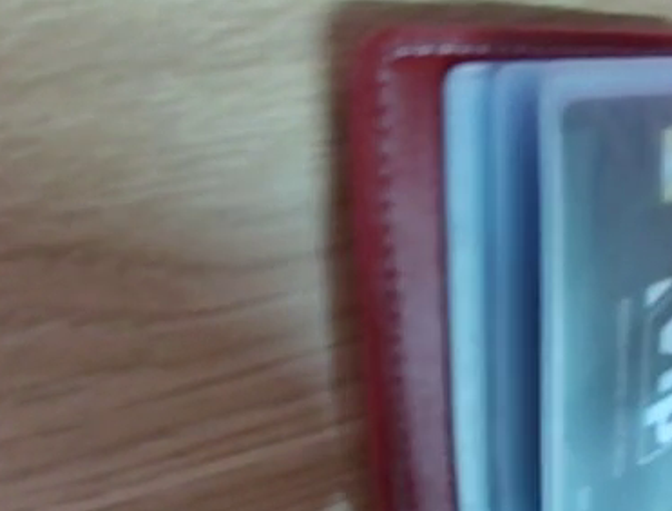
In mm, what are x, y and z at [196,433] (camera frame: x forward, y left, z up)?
(99, 19, -24)

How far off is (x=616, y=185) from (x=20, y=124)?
80 mm

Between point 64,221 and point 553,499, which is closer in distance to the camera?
point 64,221

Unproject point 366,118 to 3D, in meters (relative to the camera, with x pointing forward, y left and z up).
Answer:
(0.097, -0.004, 0.017)

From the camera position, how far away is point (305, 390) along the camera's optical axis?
0.104 metres

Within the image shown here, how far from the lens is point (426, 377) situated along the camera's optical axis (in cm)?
10.5

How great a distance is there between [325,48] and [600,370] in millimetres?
61

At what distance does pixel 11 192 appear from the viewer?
0.084 meters

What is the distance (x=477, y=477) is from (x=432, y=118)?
52 millimetres

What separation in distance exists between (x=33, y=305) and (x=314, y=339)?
3.8 cm

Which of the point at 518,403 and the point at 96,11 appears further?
the point at 518,403

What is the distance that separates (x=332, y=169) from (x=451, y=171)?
16 mm

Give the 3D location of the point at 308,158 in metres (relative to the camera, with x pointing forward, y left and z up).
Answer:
(0.097, 0.004, 0.012)

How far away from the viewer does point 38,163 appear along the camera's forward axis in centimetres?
8.5

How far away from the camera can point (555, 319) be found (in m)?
0.103

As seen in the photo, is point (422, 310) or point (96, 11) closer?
point (96, 11)

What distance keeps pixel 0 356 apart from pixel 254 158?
41 millimetres

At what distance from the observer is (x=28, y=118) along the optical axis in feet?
0.272

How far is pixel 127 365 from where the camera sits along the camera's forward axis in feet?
0.307

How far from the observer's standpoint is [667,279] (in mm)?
111

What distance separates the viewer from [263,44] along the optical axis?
3.60 inches
